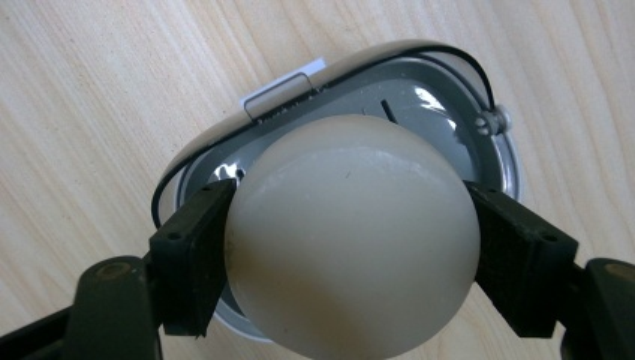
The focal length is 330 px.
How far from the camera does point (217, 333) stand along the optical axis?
0.185 m

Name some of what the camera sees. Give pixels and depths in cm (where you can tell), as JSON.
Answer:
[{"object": "grey slicer", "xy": [491, 161]}, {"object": "egg", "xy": [352, 231], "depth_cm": 7.4}, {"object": "small white label", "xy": [315, 66], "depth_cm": 15.5}, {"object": "grey holder", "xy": [441, 113], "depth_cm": 11.5}]

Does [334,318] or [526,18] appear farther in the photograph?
[526,18]

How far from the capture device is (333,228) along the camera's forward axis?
74 mm

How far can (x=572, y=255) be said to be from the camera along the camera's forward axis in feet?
0.216

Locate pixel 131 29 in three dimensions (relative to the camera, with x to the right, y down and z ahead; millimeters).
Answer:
(-89, -72, 154)

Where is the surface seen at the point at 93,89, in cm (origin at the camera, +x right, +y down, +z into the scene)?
(-11.0, -4.5, 16.0)

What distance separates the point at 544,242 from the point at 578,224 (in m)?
0.142

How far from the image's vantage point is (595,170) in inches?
6.51

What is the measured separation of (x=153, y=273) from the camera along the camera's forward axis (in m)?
0.068

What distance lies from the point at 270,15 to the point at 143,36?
62mm

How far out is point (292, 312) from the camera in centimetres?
8.0

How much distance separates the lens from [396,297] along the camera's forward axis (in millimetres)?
78

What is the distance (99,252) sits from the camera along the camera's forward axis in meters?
0.177

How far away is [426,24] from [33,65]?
190mm

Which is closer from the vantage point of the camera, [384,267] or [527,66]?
[384,267]
